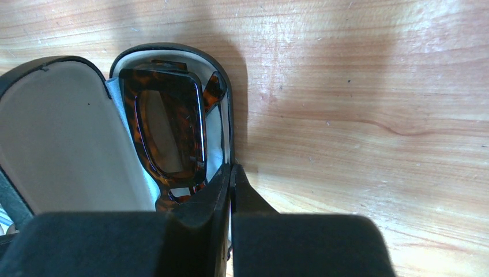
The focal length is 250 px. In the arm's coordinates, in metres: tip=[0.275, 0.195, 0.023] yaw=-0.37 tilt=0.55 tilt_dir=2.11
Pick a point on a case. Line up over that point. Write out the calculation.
Case: at (72, 169)
Spot straight below the gripper: (236, 164)
Offset right in the picture ≈ -0.050 m
Offset up in the picture ≈ 0.024 m, after correcting for the viewing angle (in raw pixels, the point is below the landing spot)
Picture right, in the arm's axes = (cos(yaw), sin(yaw)) = (cos(-0.37), sin(-0.37)) = (0.932, -0.362)
Picture up, in the arm's axes = (-sin(yaw), cos(yaw)) = (0.362, 0.932)
Move = offset right × picture right + offset up × picture up = -0.050 × (0.932, -0.362) + 0.024 × (0.362, 0.932) = (-0.038, 0.040) m
Target = tip + move = (0.275, 0.195) + (-0.038, 0.040) = (0.237, 0.235) m
Distance to move = √((-0.038)² + 0.040²) = 0.055 m
Lined up before the move (within 0.02 m)? 0.055 ≥ 0.02, so no
